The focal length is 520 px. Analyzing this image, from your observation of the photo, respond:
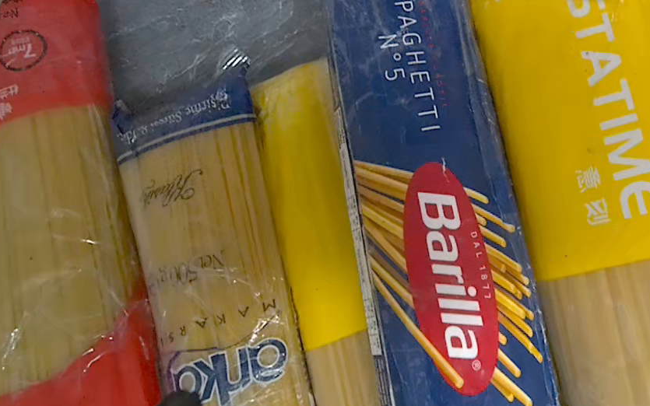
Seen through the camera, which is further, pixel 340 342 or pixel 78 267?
pixel 78 267

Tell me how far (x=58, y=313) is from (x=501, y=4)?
9.26 inches

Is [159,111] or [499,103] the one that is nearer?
[499,103]

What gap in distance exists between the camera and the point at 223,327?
256mm

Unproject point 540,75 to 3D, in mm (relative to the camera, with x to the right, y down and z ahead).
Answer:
(94, -52, 211)

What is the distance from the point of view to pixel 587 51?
19.9 centimetres

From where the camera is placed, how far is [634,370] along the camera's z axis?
0.185 meters

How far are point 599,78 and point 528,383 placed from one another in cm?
11.8

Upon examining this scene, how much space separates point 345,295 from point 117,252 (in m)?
0.108

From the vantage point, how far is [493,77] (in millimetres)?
229

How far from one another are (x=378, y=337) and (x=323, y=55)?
151 mm

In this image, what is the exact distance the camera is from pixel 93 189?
283mm

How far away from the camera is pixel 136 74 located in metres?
0.319

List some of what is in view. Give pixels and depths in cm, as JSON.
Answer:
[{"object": "blue Barilla pack", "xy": [451, 280], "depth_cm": 20.5}]

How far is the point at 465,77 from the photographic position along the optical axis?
22.4 centimetres

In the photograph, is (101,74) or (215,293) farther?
(101,74)

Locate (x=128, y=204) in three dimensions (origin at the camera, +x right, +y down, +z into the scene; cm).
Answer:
(-8.9, -0.2, 28.5)

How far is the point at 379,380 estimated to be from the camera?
222 millimetres
